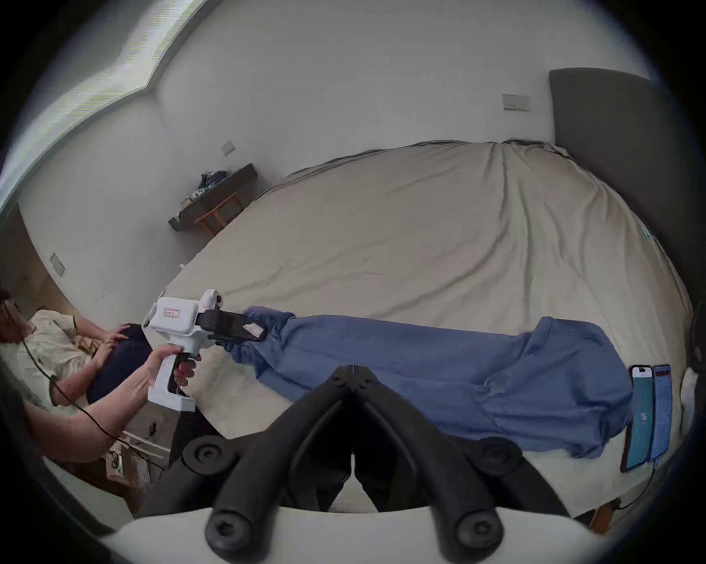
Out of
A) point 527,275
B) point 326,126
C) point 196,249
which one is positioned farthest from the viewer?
point 196,249

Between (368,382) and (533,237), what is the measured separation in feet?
1.50

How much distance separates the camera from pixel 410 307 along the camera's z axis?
1.041 ft

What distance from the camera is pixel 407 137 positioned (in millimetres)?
1065

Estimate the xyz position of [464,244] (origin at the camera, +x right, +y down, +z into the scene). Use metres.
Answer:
(0.222, -0.076, 0.374)

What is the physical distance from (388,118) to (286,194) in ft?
2.56

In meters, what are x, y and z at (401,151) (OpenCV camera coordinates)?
(0.282, -0.765, 1.041)

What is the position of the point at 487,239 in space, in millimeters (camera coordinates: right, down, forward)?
(274, -88, 362)

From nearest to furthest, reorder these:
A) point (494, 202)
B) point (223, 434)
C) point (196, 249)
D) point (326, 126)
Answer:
point (223, 434) → point (494, 202) → point (326, 126) → point (196, 249)

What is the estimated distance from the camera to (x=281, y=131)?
4.074 feet

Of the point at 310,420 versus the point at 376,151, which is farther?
the point at 376,151

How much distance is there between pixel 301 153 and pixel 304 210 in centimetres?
93.6

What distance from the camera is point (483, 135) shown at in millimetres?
870

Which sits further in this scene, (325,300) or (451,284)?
(325,300)

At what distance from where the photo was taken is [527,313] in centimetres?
23.5

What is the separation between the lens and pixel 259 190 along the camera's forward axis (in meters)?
1.74

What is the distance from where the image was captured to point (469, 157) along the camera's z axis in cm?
72.3

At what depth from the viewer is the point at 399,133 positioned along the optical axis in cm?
106.6

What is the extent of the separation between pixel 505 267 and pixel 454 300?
122mm

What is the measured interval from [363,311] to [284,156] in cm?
159.7

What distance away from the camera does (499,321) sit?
0.25 meters

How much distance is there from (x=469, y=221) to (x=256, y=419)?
565mm

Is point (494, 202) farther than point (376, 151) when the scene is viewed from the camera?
No
